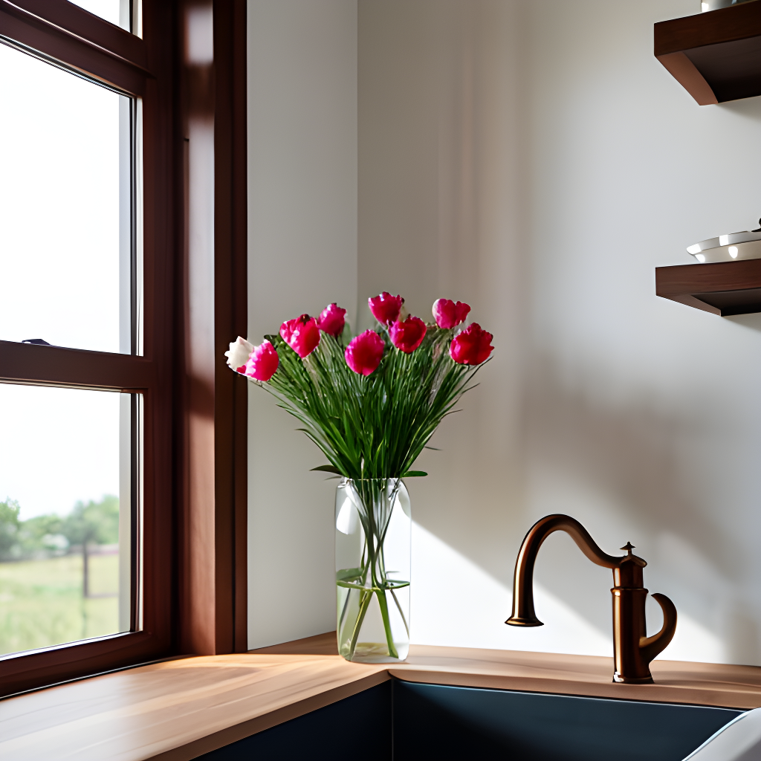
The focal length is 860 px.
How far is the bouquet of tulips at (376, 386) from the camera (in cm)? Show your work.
Opposite edges: (226, 354), (491, 354)
Actual span ≈ 38.8 cm
Span in pixels = 491 − 226 = 265 px
Distance = focal length × actual span ÷ span in pixels = 860 × 38.8 ÷ 265 = 125.9 cm
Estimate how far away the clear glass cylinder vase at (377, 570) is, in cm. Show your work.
Opposite edges: (373, 479), (373, 662)
Actual span ≈ 27.4 cm
Span in pixels = 662 − 479 = 183 px
Distance = focal length × actual span ÷ span in pixels = 860 × 27.4 ÷ 183 = 128.8 cm
